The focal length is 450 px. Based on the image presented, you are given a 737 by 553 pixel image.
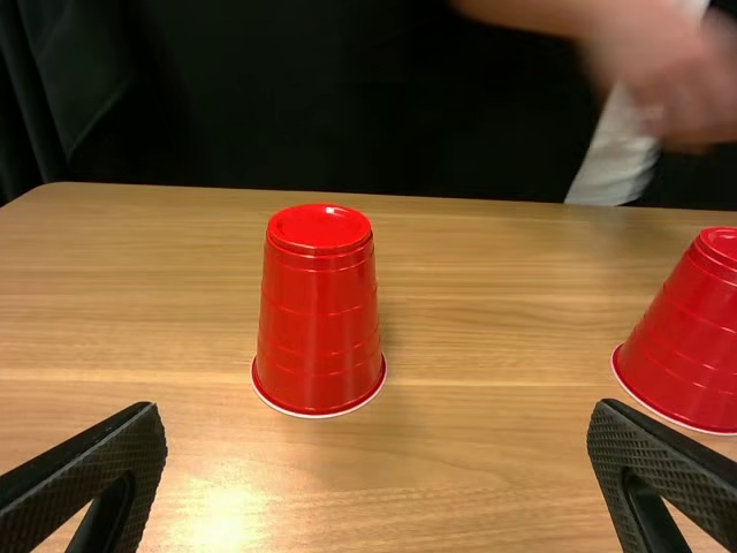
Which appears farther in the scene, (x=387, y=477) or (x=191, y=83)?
(x=191, y=83)

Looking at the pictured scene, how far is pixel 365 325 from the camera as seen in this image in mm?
273

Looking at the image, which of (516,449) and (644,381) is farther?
(644,381)

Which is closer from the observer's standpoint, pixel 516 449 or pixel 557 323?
pixel 516 449

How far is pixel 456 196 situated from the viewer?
2.287 feet

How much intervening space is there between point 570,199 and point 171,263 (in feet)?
1.903

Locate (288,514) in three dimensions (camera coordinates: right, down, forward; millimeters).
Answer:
(-43, 124, 231)

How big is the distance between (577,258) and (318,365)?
348mm

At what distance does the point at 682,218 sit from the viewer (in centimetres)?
62.1

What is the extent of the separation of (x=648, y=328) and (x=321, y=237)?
0.229 metres

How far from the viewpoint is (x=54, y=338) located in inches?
13.10

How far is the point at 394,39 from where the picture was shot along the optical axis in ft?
1.933

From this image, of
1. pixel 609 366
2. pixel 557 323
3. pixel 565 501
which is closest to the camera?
pixel 565 501

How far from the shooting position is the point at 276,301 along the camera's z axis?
0.852ft

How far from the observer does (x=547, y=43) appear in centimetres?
58.8

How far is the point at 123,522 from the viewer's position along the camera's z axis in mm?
68

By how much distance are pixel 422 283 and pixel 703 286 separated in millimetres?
222

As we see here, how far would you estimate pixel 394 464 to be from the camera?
26.0cm

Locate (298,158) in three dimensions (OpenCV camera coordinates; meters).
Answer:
(-0.108, -0.170, 0.660)

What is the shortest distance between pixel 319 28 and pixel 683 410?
570 mm

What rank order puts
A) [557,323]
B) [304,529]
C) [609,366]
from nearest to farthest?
[304,529], [609,366], [557,323]

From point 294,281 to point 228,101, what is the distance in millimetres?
466

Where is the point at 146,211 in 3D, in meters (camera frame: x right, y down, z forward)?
(-0.266, -0.074, 0.527)
